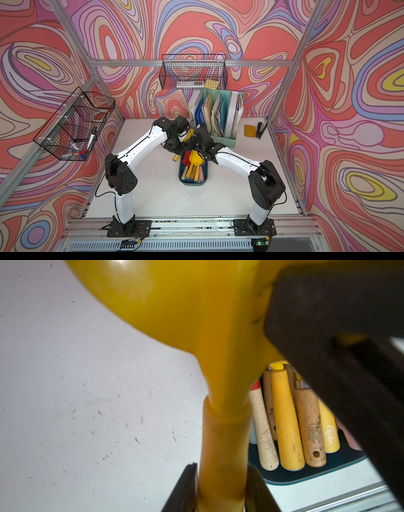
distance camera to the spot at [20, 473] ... 32.8 centimetres
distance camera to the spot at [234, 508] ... 8.3 centimetres
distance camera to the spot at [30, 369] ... 25.8 centimetres
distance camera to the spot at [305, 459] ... 19.4 centimetres
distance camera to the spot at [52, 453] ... 30.9 centimetres
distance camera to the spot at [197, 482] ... 9.0 centimetres
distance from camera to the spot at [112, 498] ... 33.7 centimetres
